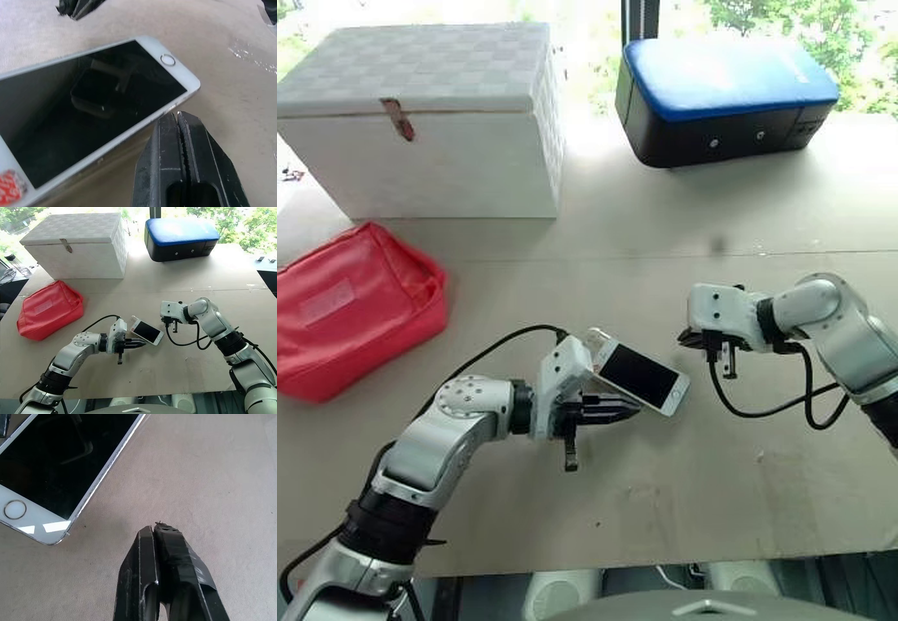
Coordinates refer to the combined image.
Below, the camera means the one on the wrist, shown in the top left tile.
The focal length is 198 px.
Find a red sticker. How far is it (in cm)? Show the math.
Pixel: (9, 186)
Opposite edges: (12, 170), (12, 203)
Size in the image = 203 − 170 = 33 px
Physical size ≈ 1.1 cm
Distance from the camera = focal length × physical size ÷ size in the image = 198 × 1.1 ÷ 33 = 6.6 cm
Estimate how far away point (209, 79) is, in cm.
15.5
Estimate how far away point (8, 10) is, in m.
0.132
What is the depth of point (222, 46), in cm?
19.7
